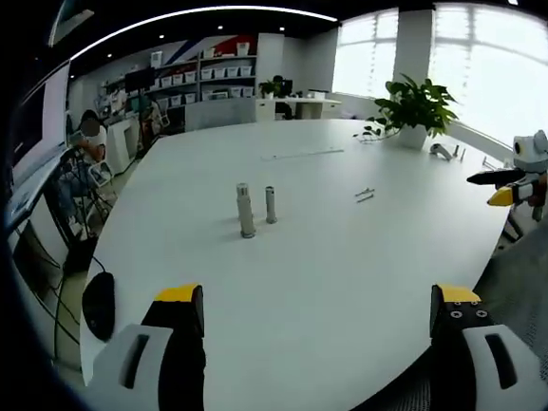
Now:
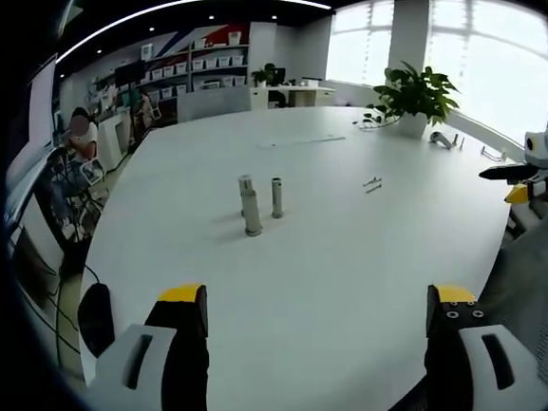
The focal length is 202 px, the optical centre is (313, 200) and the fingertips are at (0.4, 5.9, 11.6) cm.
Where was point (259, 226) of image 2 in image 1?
[253, 229]
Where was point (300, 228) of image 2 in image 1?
[296, 233]
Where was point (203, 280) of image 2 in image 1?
[200, 281]
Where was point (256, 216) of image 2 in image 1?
[250, 220]
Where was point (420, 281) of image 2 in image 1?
[415, 285]
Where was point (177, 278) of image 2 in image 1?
[177, 278]
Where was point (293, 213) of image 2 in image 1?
[287, 219]
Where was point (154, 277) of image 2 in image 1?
[156, 271]
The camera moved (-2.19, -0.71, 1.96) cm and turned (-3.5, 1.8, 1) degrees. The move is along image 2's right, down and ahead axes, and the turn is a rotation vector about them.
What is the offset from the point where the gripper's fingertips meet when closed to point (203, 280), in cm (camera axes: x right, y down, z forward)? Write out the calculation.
In image 1: (200, 281)
Lens distortion: too large to triangulate
Depth by eye ≈ 19.9 cm
Right of the camera ≈ -12.9 cm
Down from the camera ≈ 9.4 cm
Offset = (right, down, depth) − fingertips = (-12.9, 9.4, 19.9) − (0.4, 5.9, 11.6) = (-13.3, 3.5, 8.3) cm
If I closed now, would that point be between the fingertips? no
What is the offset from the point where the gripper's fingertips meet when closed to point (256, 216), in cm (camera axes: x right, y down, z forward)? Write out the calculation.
In image 1: (250, 220)
Lens distortion: too large to triangulate
Depth by eye ≈ 25.8 cm
Right of the camera ≈ -7.5 cm
Down from the camera ≈ 2.1 cm
Offset = (right, down, depth) − fingertips = (-7.5, 2.1, 25.8) − (0.4, 5.9, 11.6) = (-7.9, -3.8, 14.2) cm
If I closed now, would that point be between the fingertips? no
